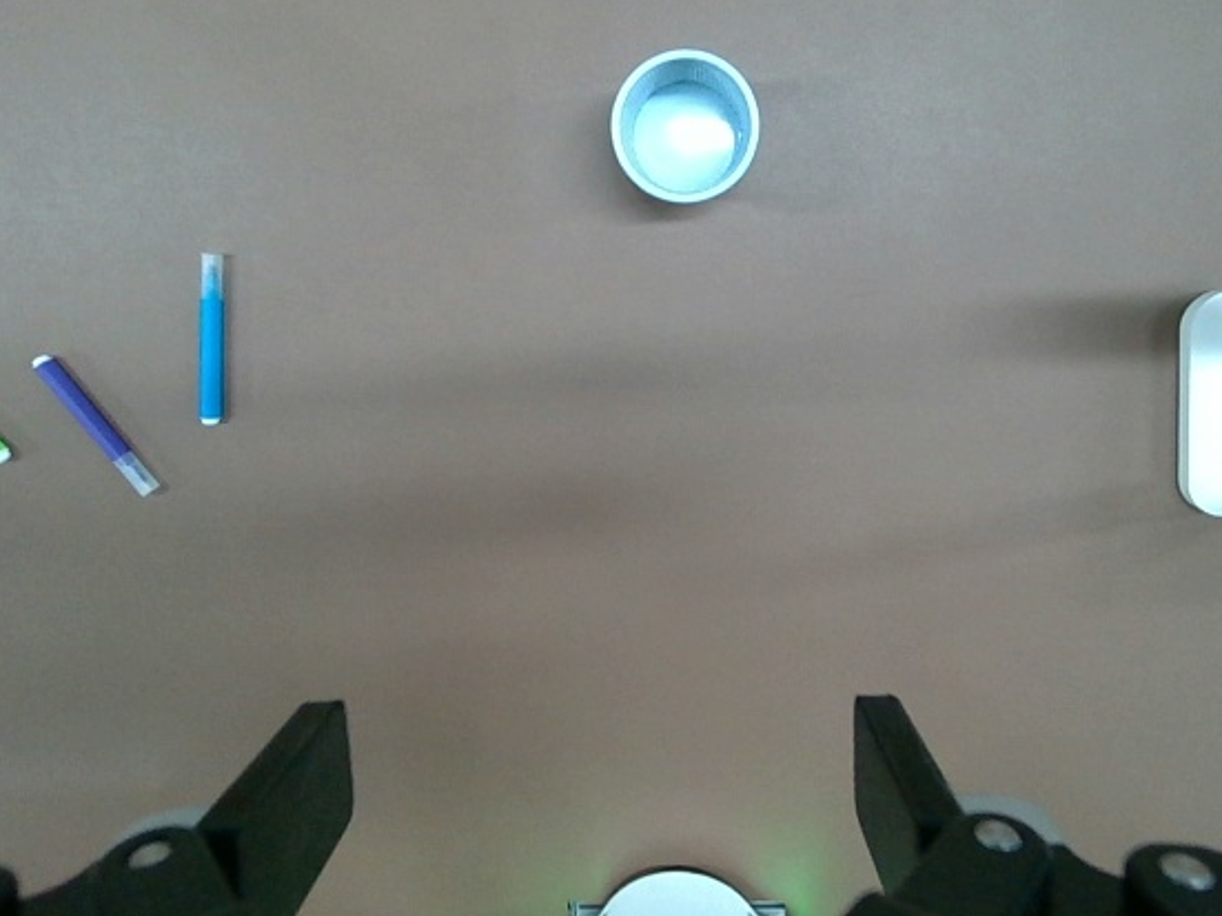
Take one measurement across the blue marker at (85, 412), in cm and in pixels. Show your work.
Real size ≈ 13.0 cm
Opposite edges: (40, 358), (151, 490)
Size in pixels = √((151 − 40)² + (490 − 358)²) = 172 px
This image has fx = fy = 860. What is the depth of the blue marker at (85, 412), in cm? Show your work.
Distance from the camera = focal length × real size / size in pixels = 860 × 13.0 / 172 = 65.0 cm
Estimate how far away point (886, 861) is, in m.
0.129
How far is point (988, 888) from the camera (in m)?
0.094
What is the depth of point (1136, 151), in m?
0.602
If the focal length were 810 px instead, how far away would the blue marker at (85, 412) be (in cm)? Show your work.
Distance from the camera = focal length × real size / size in pixels = 810 × 13.0 / 172 = 61.2 cm
